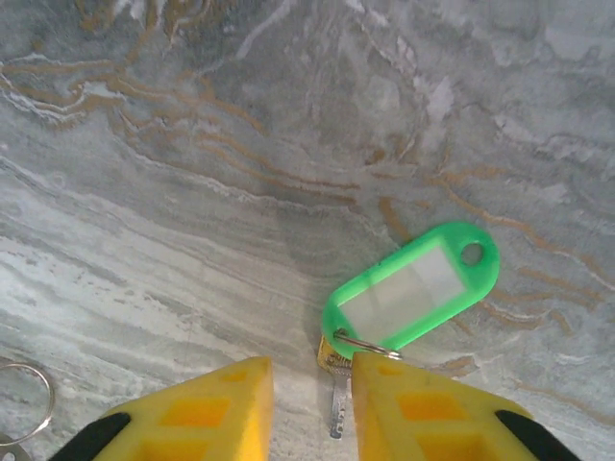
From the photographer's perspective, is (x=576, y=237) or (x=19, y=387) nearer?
(x=576, y=237)

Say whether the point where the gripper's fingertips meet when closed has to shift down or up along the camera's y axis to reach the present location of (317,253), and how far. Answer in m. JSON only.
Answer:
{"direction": "up", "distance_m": 0.030}

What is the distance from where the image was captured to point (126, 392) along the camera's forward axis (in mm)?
113

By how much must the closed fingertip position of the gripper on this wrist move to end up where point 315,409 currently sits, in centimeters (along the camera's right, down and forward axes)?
(0.1, 1.6, 1.5)

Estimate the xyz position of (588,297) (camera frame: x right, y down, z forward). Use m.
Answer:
(0.072, 0.017, 0.095)

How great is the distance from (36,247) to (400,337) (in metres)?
0.105

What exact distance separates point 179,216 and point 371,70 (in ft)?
0.201

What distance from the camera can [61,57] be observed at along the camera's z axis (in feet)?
0.310

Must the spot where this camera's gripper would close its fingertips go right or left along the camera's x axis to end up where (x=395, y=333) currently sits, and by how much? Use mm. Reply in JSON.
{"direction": "right", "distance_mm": 22}

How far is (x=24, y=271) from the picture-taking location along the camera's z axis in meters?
0.107

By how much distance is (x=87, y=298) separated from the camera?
4.23 inches

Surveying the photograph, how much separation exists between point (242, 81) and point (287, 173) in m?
0.025

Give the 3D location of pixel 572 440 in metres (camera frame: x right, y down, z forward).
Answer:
(0.073, 0.058, 0.103)

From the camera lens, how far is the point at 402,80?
3.50 inches

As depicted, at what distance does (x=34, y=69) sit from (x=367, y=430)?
0.385 feet

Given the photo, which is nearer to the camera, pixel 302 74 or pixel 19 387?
pixel 302 74

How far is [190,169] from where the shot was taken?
97 millimetres

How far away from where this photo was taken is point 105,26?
92 mm

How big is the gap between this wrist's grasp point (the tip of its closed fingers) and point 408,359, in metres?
0.028

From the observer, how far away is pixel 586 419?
0.333 feet

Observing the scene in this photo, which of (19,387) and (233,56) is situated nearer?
(233,56)

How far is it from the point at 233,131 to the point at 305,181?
0.073ft

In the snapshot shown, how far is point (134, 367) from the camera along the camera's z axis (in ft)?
0.363

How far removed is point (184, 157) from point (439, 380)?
0.079 m

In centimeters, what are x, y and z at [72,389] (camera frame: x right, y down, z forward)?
(-7.3, 4.9, 11.4)
